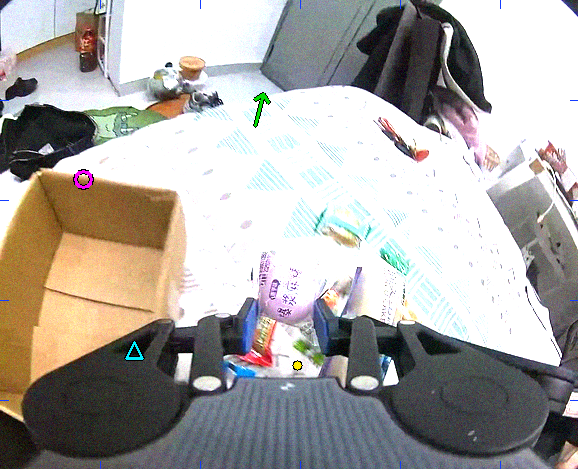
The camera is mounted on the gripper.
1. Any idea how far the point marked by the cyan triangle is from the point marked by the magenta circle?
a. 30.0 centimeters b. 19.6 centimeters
b
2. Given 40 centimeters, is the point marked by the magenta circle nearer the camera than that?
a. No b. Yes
b
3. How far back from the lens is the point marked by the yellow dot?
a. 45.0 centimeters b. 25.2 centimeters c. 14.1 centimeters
b
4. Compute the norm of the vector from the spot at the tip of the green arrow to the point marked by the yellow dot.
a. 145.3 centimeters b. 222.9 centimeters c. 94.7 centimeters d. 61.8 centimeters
a
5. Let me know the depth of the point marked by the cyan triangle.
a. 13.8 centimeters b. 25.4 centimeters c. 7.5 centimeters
c
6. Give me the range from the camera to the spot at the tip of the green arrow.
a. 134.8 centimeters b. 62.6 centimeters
a
